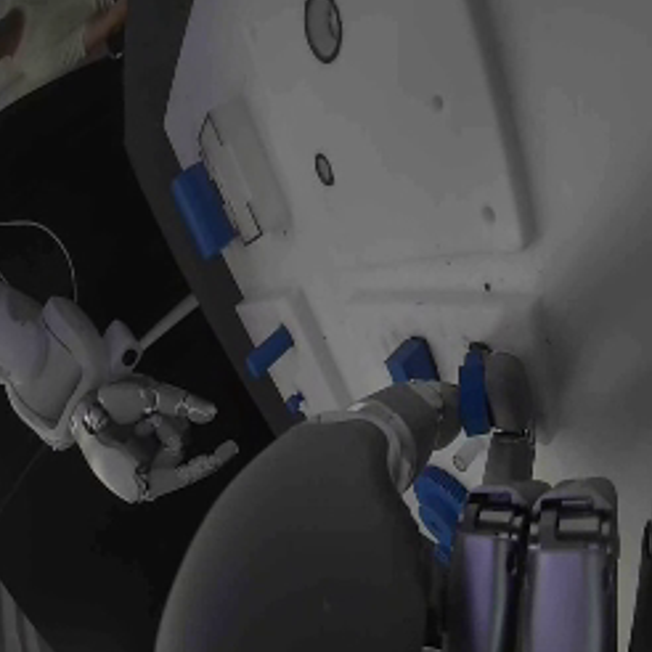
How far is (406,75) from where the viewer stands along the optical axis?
0.107m

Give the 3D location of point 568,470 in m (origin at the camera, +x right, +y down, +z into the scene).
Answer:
(0.105, 0.047, 0.127)

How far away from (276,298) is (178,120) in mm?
170

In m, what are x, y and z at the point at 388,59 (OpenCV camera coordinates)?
(0.015, -0.071, 0.111)

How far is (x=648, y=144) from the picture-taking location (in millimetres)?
63

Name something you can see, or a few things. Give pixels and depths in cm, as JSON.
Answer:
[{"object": "small blue peg", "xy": [473, 390], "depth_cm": 11.9}]

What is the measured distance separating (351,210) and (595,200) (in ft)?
0.337

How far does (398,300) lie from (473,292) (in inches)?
1.60

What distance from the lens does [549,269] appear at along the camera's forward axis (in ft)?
0.335

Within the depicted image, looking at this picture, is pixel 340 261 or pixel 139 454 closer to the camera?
pixel 340 261

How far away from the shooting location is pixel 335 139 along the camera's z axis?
0.150m

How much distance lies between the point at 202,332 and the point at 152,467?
4.352ft

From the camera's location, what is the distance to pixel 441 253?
0.129 meters

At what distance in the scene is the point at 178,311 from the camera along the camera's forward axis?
1.416m

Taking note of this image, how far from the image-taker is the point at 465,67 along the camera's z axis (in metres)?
0.090

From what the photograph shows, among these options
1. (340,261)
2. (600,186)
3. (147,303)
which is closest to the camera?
(600,186)

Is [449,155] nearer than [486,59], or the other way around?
[486,59]

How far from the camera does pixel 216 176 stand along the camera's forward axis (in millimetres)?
263
